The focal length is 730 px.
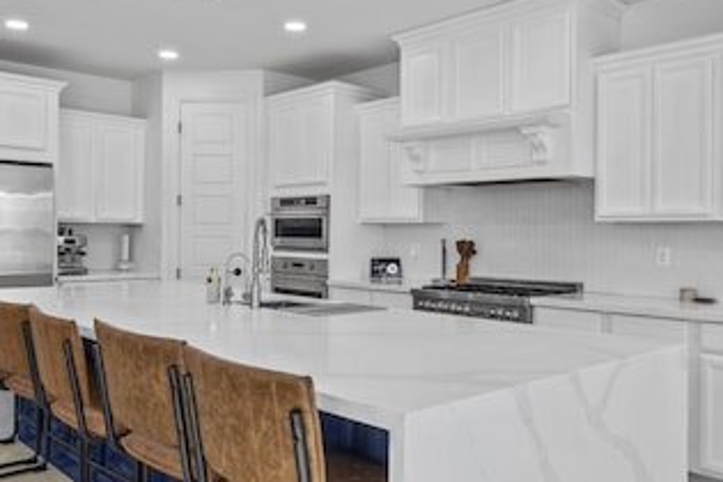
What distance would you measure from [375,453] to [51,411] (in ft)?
4.24

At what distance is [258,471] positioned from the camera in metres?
1.61

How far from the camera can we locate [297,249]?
5.82 meters

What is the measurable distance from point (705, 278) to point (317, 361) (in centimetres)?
288

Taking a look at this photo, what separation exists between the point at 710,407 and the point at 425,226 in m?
2.52

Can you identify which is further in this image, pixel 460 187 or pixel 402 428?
pixel 460 187

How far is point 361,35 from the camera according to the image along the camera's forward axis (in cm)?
508

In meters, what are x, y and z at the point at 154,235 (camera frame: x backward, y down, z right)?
(-6.09, -0.05, -1.75)

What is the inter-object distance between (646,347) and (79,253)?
4994 mm

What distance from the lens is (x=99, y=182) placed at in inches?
236

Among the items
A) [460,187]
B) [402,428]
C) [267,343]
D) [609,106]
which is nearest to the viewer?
[402,428]

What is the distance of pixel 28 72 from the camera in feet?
19.3

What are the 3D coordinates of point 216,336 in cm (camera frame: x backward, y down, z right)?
(-238, 31, -48)

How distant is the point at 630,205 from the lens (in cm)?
406

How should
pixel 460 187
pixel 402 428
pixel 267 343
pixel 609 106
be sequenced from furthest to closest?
pixel 460 187, pixel 609 106, pixel 267 343, pixel 402 428

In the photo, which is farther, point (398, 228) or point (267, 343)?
point (398, 228)

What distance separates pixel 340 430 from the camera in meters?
2.23

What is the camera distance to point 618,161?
13.4 feet

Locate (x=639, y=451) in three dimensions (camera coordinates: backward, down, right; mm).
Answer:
(-2094, 592, 780)

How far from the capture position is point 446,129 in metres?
4.62

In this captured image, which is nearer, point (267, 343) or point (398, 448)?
point (398, 448)

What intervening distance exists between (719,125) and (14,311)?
334cm

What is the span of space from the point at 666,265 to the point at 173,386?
3202 millimetres
